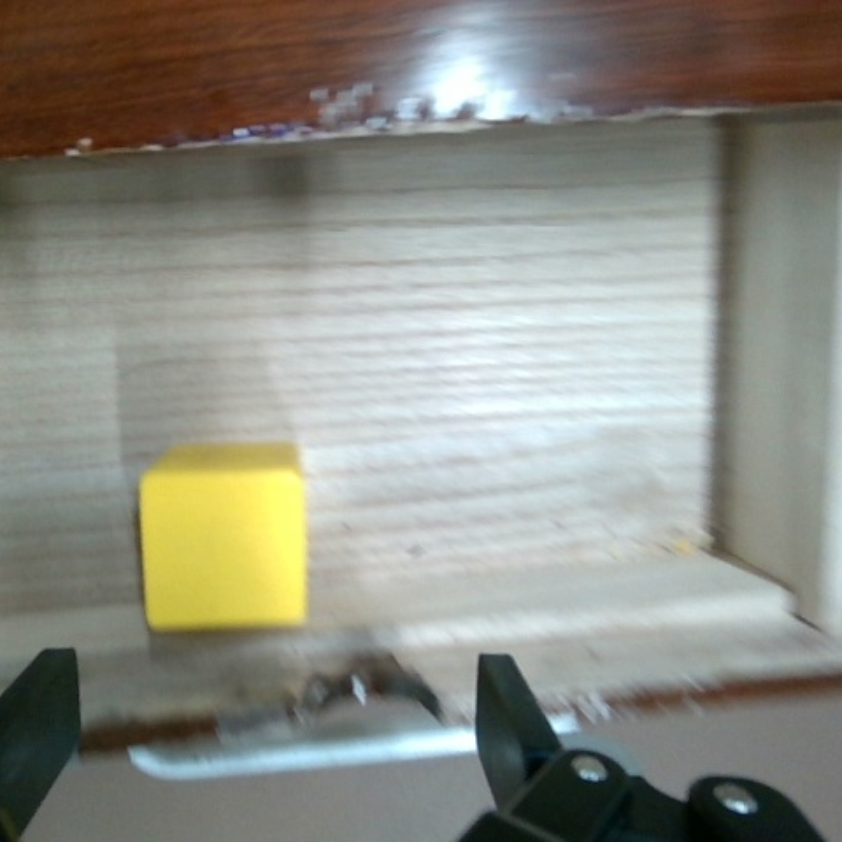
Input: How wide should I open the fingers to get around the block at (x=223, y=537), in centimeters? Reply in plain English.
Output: The width of the block at (x=223, y=537) is 5 cm.
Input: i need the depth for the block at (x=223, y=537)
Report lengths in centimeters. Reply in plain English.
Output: The block at (x=223, y=537) lies at roughly 21 cm from the camera.
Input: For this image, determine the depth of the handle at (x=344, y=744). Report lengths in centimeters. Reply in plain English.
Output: Looking through the camera, the handle at (x=344, y=744) is about 22 cm away.
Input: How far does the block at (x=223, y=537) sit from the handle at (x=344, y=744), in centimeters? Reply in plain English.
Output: The handle at (x=344, y=744) and the block at (x=223, y=537) sit about 8 cm from each other.
